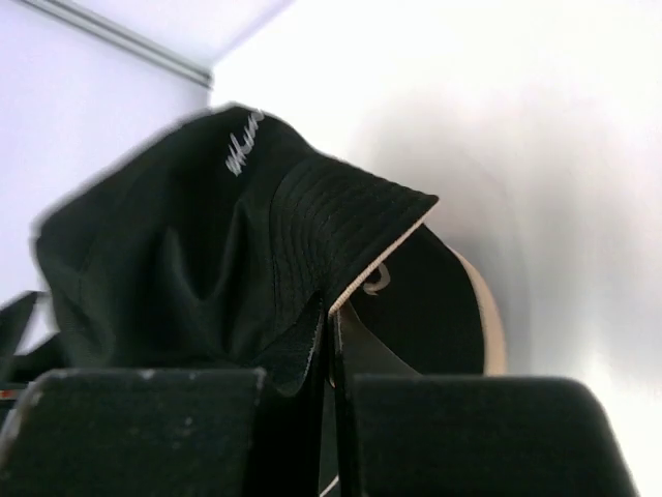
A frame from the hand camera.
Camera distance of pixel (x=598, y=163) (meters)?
0.323 meters

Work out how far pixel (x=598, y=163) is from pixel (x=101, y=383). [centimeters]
37.6 centimeters

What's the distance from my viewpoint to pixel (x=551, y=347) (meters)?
0.322 meters

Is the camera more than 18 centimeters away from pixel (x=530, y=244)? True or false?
True

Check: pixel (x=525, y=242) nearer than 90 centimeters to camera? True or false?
True

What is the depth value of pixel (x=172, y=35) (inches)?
29.7 inches

